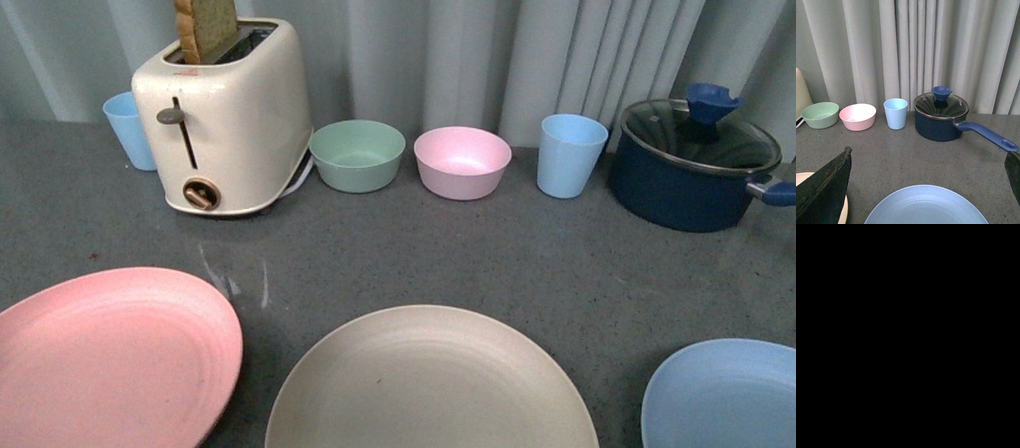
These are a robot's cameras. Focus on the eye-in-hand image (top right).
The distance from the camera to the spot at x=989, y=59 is 61 centimetres.
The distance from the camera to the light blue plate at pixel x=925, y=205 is 36 centimetres.
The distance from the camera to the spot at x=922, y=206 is 36 centimetres.
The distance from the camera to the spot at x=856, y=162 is 48 centimetres.
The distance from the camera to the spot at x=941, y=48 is 59 centimetres.
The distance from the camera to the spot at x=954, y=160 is 48 centimetres.
